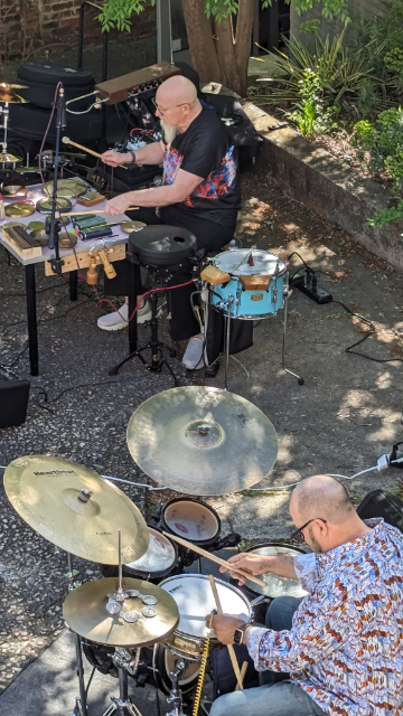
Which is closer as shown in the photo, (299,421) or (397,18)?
(299,421)

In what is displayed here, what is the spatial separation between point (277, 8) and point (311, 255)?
462cm

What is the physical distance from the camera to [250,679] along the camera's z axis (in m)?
3.90

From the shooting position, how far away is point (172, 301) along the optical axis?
20.1 ft

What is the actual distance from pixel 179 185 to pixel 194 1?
2949 millimetres

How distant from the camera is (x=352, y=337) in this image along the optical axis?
657cm

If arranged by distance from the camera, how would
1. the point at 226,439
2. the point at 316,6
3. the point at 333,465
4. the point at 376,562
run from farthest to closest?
the point at 316,6 → the point at 333,465 → the point at 226,439 → the point at 376,562

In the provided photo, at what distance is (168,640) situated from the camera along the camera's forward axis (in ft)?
12.2

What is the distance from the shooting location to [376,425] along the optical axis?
5781 millimetres

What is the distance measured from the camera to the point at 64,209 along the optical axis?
20.5 feet

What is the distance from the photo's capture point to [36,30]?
10.6 m

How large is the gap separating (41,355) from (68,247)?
0.86m

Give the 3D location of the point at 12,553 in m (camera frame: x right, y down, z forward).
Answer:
(-0.93, 0.96, 4.85)

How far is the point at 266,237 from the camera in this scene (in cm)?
769

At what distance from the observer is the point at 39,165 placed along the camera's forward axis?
7016 millimetres

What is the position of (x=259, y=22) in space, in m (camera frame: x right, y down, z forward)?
(0.64, -3.72, 10.94)

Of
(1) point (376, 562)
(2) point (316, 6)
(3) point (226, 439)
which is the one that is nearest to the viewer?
(1) point (376, 562)

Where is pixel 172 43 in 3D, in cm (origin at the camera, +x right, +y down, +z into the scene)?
(-27, -295, 924)

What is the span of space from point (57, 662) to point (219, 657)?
84 centimetres

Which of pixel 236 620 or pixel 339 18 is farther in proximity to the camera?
pixel 339 18

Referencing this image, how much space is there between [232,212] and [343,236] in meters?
1.56

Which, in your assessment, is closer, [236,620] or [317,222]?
[236,620]

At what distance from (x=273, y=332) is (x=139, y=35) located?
5723mm
